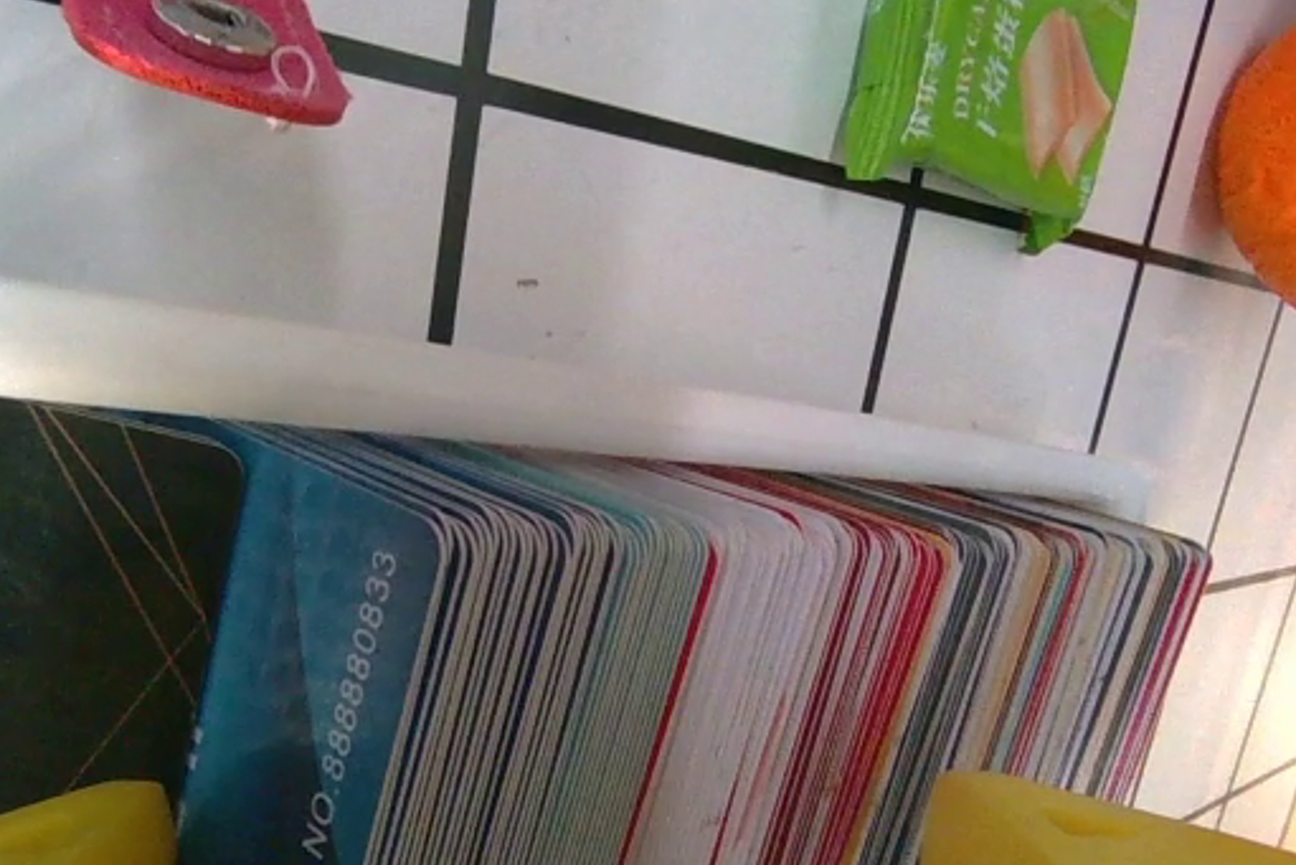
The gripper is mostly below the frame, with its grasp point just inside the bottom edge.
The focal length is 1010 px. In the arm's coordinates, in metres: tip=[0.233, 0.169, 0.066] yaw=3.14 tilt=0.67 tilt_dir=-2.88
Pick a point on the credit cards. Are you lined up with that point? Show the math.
Credit cards: at (729, 731)
Spot straight below the gripper: (546, 832)
Gap right in the image ≈ 0.022 m
Gap up in the image ≈ 0.003 m
Image right, in the arm's axes = (cos(yaw), sin(yaw)) = (cos(3.14), sin(3.14)) = (-1.000, 0.002)
Image up, in the arm's axes = (-sin(yaw), cos(yaw)) = (-0.002, -1.000)
Move = gap right × image right + gap up × image up = 0.022 × (-1.000, 0.002) + 0.003 × (-0.002, -1.000) = (-0.022, -0.003) m
Goal = tip + move = (0.233, 0.169) + (-0.022, -0.003) = (0.211, 0.166) m
Length of the move = √((-0.022)² + (-0.003)²) = 0.022 m
Lined up (within 0.02 m)? 0.022 ≥ 0.02, so no
